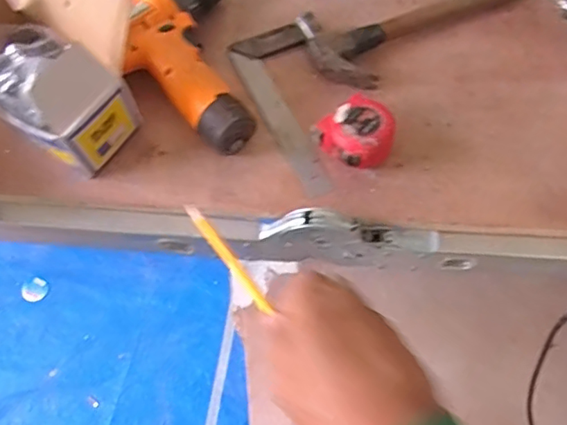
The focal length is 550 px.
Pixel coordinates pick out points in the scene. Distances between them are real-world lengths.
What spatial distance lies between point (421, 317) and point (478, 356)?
0.108 m

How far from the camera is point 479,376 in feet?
2.625

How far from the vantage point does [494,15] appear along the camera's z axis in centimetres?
60.8

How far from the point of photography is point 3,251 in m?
1.465

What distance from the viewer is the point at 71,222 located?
532mm

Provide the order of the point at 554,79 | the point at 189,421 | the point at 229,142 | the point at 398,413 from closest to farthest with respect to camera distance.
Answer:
1. the point at 398,413
2. the point at 229,142
3. the point at 554,79
4. the point at 189,421

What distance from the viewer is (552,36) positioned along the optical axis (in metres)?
0.610

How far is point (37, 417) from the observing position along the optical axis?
52.38 inches

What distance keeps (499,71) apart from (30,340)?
4.190 feet

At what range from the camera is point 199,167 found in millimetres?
532

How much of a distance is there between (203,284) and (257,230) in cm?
95.7

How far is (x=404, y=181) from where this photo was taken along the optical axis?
1.743 ft

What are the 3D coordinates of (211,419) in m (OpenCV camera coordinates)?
(-0.175, 0.505, 1.342)

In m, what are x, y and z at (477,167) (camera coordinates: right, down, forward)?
(0.189, -0.043, 0.536)

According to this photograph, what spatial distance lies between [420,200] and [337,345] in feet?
0.847

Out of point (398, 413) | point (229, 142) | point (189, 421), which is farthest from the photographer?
point (189, 421)

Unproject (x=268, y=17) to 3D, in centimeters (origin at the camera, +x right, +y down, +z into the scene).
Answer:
(-1.7, -21.7, 61.2)

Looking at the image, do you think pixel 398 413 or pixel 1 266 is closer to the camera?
pixel 398 413

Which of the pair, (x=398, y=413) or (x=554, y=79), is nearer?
(x=398, y=413)

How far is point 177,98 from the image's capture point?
0.523 m

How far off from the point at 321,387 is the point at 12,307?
135.1 centimetres

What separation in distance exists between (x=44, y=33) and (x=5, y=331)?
114.2 cm

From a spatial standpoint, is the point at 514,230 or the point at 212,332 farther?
the point at 212,332
